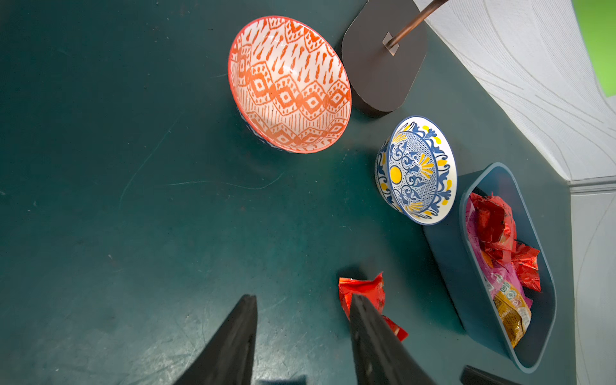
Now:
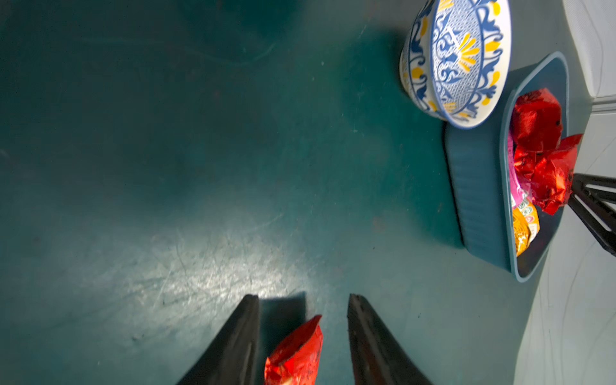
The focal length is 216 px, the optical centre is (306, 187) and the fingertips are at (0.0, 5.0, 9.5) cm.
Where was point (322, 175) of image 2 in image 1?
[318, 263]
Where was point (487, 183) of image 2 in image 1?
[464, 269]
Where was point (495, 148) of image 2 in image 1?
[460, 239]
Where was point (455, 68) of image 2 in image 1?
[419, 176]
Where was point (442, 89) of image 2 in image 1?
[411, 191]
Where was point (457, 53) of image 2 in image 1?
[419, 165]
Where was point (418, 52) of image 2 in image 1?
[382, 174]
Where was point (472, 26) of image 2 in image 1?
[424, 149]
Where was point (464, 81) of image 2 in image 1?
[427, 186]
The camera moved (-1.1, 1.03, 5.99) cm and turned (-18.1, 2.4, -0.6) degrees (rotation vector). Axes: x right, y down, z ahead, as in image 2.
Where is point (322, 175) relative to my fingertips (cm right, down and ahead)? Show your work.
Match in image 1: (318, 263)
Lens distortion: small, but non-square pixels can throw off triangulation
Depth ~ 18.7 cm
Right of the camera = (x - centre x) * depth / focal length = (322 - 306) * 18.7 / 216 = 1.4 cm
Down from the camera = (y - centre y) * depth / focal length = (175 - 187) * 18.7 / 216 = -1.0 cm
Offset = (right, down, depth) - fingertips = (1.4, -1.0, 18.7) - (0.0, 5.0, 9.5) = (1.4, -6.0, 9.2) cm
Would the fingertips close on that exact spot? no
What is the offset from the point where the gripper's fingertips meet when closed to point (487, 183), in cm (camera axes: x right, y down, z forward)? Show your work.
Match in image 1: (464, 269)
Lens distortion: small
Corrected for the turn = (464, 269) rotated by (18.1, -2.4, 0.6) degrees = (441, 197)
Parallax in x = 441 - 487 = -46 px
Pixels from centre = 441 - 306 = 135 px
Depth = (focal length * move right - pixels from centre * move ahead) / parallax = (216 * (-1.1) - 135 * 5.99) / (-46) = (-237.6 - 808.65) / (-46) = -1046.25 / (-46) = 22.7 cm
Right of the camera = (x - centre x) * depth / focal length = (487 - 306) * 22.7 / 216 = 19.0 cm
Down from the camera = (y - centre y) * depth / focal length = (183 - 187) * 22.7 / 216 = -0.4 cm
Offset = (right, down, depth) - fingertips = (19.0, -0.4, 22.7) - (0.0, 5.0, 9.5) = (19.0, -5.4, 13.2) cm
Would the fingertips close on that exact spot? no
